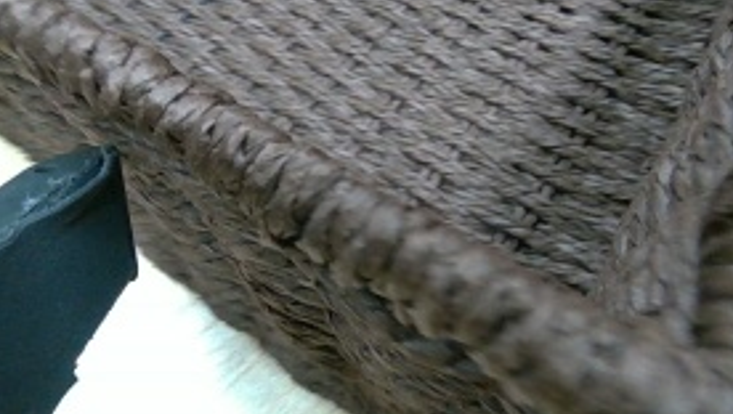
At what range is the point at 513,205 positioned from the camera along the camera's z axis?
186 millimetres

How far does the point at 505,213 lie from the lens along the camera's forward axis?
18.4 centimetres

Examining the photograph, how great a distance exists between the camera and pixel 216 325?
0.176 m

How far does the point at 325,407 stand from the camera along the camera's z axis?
0.536 ft

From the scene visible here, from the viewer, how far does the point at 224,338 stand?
174 mm

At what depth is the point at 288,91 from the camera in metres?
0.210

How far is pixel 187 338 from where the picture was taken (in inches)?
6.87

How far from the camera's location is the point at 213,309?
17.6cm
